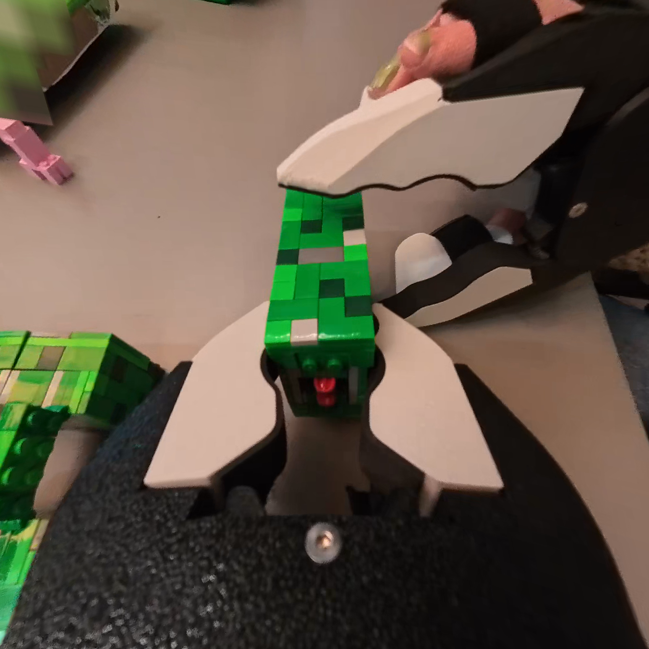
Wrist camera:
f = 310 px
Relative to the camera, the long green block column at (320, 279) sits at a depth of 0.102 m.
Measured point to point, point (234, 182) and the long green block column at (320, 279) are 0.177 m apart.
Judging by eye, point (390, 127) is 0.093 m from the camera.
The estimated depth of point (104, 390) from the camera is 0.120 m.
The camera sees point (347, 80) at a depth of 0.305 m.
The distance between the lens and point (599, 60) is 0.085 m.
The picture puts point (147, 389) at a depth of 0.150 m.
